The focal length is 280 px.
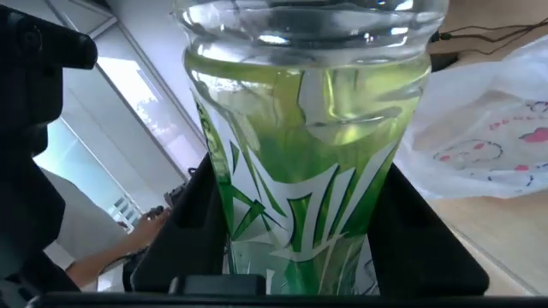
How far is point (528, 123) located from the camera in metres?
0.36

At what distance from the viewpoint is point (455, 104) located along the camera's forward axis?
473 millimetres

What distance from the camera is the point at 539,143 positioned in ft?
1.12

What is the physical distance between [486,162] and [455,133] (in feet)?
0.31

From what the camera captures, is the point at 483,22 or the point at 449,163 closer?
the point at 449,163

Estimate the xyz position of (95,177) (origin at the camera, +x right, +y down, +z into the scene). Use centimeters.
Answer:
(-147.0, 19.6, 229.9)

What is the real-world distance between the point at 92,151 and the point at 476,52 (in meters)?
2.47

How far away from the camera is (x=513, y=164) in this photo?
348 mm

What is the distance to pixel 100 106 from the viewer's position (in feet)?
7.13

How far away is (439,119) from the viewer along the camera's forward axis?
1.576 ft

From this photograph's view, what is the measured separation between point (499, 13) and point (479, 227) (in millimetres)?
658

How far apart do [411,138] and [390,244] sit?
434 millimetres

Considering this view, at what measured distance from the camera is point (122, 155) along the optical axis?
2.20 meters

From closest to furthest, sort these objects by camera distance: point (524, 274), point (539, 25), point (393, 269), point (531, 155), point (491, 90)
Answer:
point (393, 269), point (524, 274), point (531, 155), point (491, 90), point (539, 25)

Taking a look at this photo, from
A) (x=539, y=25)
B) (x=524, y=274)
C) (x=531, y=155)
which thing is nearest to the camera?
(x=524, y=274)

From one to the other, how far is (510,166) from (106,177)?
256.7 centimetres

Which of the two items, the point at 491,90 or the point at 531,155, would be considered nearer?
the point at 531,155

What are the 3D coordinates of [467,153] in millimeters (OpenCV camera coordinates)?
(288, 0, 408)

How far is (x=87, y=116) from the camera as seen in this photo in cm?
206.7

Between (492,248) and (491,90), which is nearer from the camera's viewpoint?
(492,248)

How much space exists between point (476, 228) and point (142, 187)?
7.961ft

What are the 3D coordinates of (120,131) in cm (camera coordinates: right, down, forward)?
(-124.1, -18.4, 226.1)

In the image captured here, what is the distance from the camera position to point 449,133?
461mm
